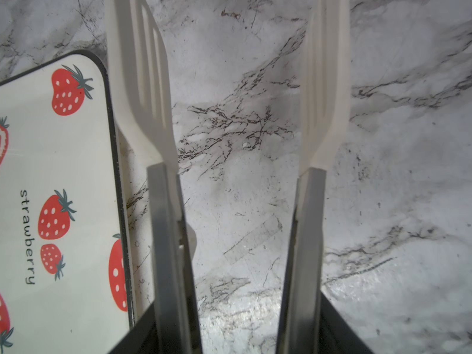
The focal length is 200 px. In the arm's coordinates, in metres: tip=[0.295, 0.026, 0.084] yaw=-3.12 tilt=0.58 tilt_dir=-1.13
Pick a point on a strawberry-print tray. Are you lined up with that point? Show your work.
Strawberry-print tray: pixel (49, 273)
Going straight down, the gripper lands at: (273, 242)
Gap right in the picture: about -0.263 m
Gap up in the picture: about -0.053 m
Picture right, in the arm's axes = (cos(yaw), sin(yaw)) = (cos(-3.12), sin(-3.12)) = (-1.000, -0.022)
Picture up, in the arm's axes = (-sin(yaw), cos(yaw)) = (0.022, -1.000)
Move = gap right * picture right + gap up * picture up = -0.263 * (-1.000, -0.022) + (-0.053) * (0.022, -1.000) = (0.262, 0.059) m
Target = tip + move = (0.295, 0.026) + (0.262, 0.059) = (0.557, 0.085) m
Distance to move = sqrt(0.262^2 + 0.059^2) = 0.269 m
Lined up (within 0.02 m)? 0.269 >= 0.02, so no
